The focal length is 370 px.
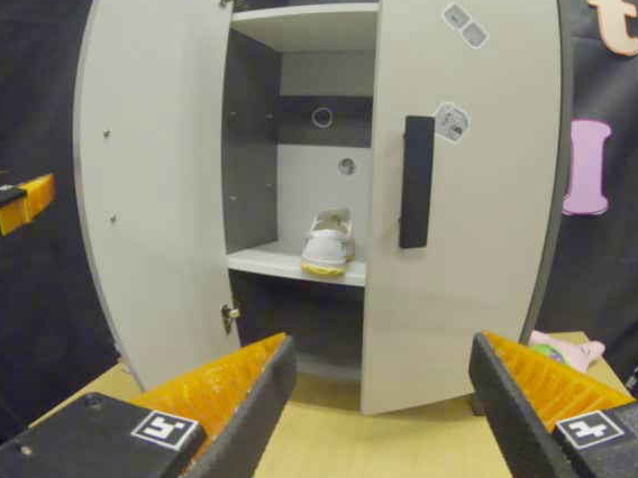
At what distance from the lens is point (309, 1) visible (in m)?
0.642

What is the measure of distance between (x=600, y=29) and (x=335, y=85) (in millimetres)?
866

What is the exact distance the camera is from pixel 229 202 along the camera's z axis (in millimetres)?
592

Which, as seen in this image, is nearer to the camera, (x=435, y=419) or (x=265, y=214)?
(x=435, y=419)

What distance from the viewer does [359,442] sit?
54.4cm

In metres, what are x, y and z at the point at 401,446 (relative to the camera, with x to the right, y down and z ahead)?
(0.124, 0.422, 0.524)

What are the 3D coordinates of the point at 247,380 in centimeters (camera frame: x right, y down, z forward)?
(-2.7, 5.9, 12.0)

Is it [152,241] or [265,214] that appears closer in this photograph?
[152,241]

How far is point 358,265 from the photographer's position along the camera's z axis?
0.597 meters

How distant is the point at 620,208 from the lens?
795 millimetres

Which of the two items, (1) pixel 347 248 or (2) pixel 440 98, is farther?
(1) pixel 347 248

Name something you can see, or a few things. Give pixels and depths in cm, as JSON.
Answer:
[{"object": "black handle", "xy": [417, 181], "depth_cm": 36.1}]

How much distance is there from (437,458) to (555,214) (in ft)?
1.612

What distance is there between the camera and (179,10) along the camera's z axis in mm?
342

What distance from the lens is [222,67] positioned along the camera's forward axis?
0.480 m

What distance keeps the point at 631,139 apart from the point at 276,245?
1058 mm

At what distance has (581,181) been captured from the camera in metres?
0.824

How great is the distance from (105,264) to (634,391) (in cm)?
168.6
